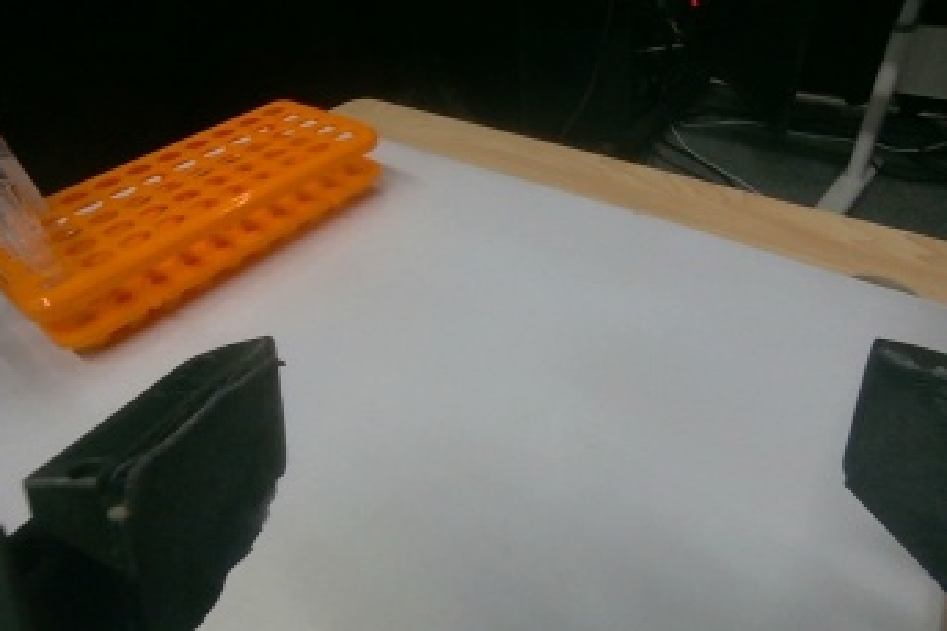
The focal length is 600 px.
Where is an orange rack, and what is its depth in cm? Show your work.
Pixel: (166, 221)
Edges: (10, 299), (376, 142)
Apparent span = √((376 - 10)² + (299 - 142)²) = 398 px
Actual span ≈ 23.6 cm
Depth = focal length · actual span / apparent span = 600 · 23.6 / 398 = 35.6 cm
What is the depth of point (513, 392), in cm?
29.7
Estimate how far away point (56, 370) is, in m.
0.335
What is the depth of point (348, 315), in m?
0.351
